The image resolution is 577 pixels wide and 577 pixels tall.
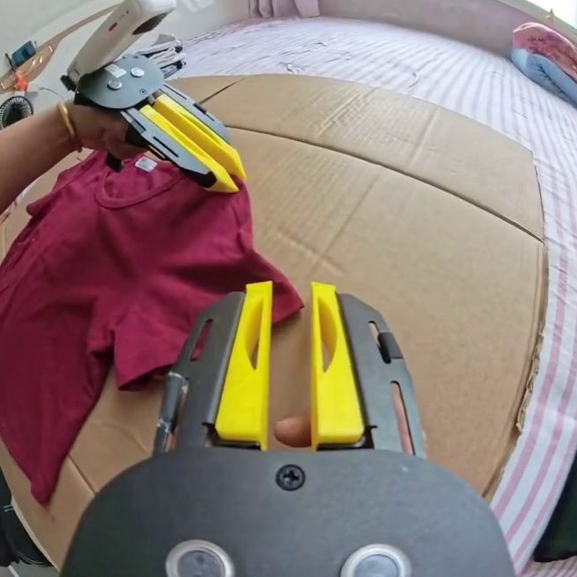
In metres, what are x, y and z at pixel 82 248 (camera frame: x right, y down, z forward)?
(-0.266, -0.051, 0.250)

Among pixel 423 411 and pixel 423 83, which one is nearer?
pixel 423 411

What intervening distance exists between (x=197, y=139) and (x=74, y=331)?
0.234 m

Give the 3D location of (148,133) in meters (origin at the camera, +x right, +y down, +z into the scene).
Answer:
(-0.117, -0.129, 0.162)

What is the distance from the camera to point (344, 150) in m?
0.265

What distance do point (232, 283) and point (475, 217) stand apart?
244 millimetres

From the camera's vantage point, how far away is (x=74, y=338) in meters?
0.194

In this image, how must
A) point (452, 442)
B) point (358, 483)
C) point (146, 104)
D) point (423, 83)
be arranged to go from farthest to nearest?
point (423, 83) > point (146, 104) > point (452, 442) > point (358, 483)

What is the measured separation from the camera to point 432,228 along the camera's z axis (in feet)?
0.664

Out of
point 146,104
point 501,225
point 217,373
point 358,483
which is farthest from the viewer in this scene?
point 501,225

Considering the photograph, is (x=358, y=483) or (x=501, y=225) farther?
(x=501, y=225)

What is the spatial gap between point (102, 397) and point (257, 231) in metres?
0.212

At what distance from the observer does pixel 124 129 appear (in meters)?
0.163

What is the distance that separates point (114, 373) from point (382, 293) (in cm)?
23.7

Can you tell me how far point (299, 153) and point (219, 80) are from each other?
0.421 meters

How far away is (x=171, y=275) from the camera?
0.205 m

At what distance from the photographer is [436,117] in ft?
0.939

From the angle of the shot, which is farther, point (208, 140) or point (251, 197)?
point (251, 197)

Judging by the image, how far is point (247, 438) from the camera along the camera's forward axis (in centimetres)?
5.8

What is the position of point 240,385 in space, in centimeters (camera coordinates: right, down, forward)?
(-1.4, 2.9, 7.0)

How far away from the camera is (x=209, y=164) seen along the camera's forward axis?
0.652ft

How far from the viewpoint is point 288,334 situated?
0.177m

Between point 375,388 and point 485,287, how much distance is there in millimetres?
177
